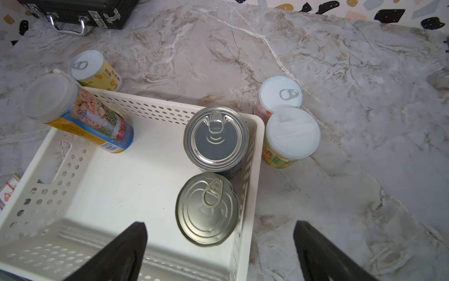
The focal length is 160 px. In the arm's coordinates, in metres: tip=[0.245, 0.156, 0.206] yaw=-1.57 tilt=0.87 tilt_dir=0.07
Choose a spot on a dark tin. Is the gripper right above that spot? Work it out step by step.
Dark tin: at (206, 209)
Spot straight below the gripper: (228, 221)
Gap right in the picture ~ -0.025 m
Gap up in the picture ~ 0.011 m
Picture right, in the arm's axes = (cos(yaw), sin(yaw)) = (cos(-1.57), sin(-1.57)) = (0.001, -1.000)
Picture up, in the arm's axes = (-sin(yaw), cos(yaw)) = (1.000, 0.001)
Move = gap right * picture right + gap up * picture up = -0.025 * (0.001, -1.000) + 0.011 * (1.000, 0.001) = (0.011, 0.025) m
Target = tip + move = (0.245, 0.156) + (0.011, 0.025) = (0.256, 0.181) m
Distance to move = sqrt(0.011**2 + 0.025**2) = 0.027 m
Lined up (within 0.02 m)? 0.027 >= 0.02, so no
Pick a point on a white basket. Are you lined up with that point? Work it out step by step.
White basket: at (252, 170)
Spot straight below the gripper: (228, 221)
Gap right in the picture ~ 0.033 m
Gap up in the picture ~ 0.058 m
Picture right, in the arm's axes = (cos(yaw), sin(yaw)) = (cos(-1.57), sin(-1.57)) = (0.001, -1.000)
Picture up, in the arm's axes = (-sin(yaw), cos(yaw)) = (1.000, 0.001)
Move = gap right * picture right + gap up * picture up = 0.033 * (0.001, -1.000) + 0.058 * (1.000, 0.001) = (0.058, -0.033) m
Target = tip + move = (0.245, 0.156) + (0.058, -0.033) = (0.303, 0.123) m
Distance to move = sqrt(0.058**2 + (-0.033)**2) = 0.067 m
Lined up (within 0.02 m)? 0.067 >= 0.02, so no
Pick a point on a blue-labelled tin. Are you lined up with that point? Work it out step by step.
Blue-labelled tin: at (215, 136)
Spot straight below the gripper: (228, 221)
Gap right in the picture ~ -0.015 m
Gap up in the picture ~ 0.094 m
Picture right, in the arm's axes = (cos(yaw), sin(yaw)) = (cos(-1.57), sin(-1.57)) = (0.001, -1.000)
Picture up, in the arm's axes = (-sin(yaw), cos(yaw)) = (1.000, 0.001)
Move = gap right * picture right + gap up * picture up = -0.015 * (0.001, -1.000) + 0.094 * (1.000, 0.001) = (0.094, 0.015) m
Target = tip + move = (0.245, 0.156) + (0.094, 0.015) = (0.339, 0.171) m
Distance to move = sqrt(0.094**2 + 0.015**2) = 0.095 m
Lined up (within 0.02 m)? 0.095 >= 0.02, so no
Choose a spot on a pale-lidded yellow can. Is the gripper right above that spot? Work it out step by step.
Pale-lidded yellow can: at (80, 114)
Spot straight below the gripper: (228, 221)
Gap right in the picture ~ -0.202 m
Gap up in the picture ~ 0.123 m
Picture right, in the arm's axes = (cos(yaw), sin(yaw)) = (cos(-1.57), sin(-1.57)) = (0.001, -1.000)
Picture up, in the arm's axes = (-sin(yaw), cos(yaw)) = (1.000, 0.001)
Move = gap right * picture right + gap up * picture up = -0.202 * (0.001, -1.000) + 0.123 * (1.000, 0.001) = (0.123, 0.202) m
Target = tip + move = (0.245, 0.156) + (0.123, 0.202) = (0.368, 0.358) m
Distance to move = sqrt(0.123**2 + 0.202**2) = 0.237 m
Lined up (within 0.02 m)? 0.237 >= 0.02, so no
